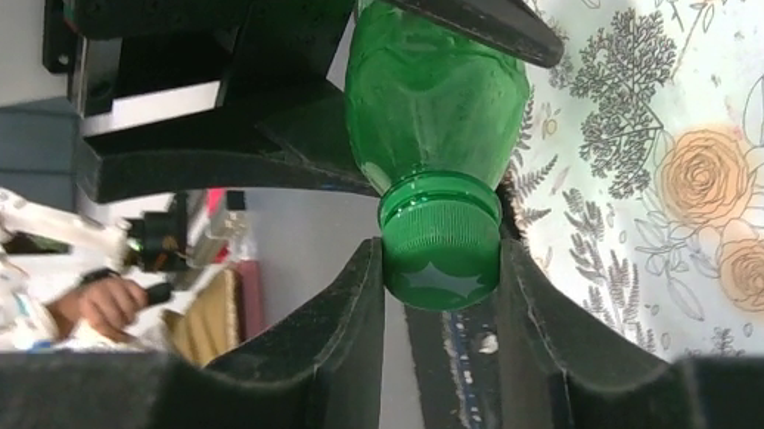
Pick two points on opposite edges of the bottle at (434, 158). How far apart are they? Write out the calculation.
Actual span ~ 4.7 cm
Edges: (352, 145), (504, 170)
Span in the image = sqrt((504 - 352)**2 + (170 - 145)**2) = 154 px
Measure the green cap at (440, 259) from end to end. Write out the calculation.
Actual span ~ 3.4 cm
Edges: (440, 173), (440, 310)
Span in the image = 310 - 173 = 137 px
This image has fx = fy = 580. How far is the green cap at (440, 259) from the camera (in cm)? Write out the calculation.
Distance from the camera = focal length * actual span / span in the image = 580 * 3.4 / 137 = 14.4 cm
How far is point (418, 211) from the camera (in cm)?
13.9
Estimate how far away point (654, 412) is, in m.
0.04
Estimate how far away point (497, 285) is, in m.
0.14
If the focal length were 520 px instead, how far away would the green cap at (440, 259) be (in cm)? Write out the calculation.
Distance from the camera = focal length * actual span / span in the image = 520 * 3.4 / 137 = 12.9 cm
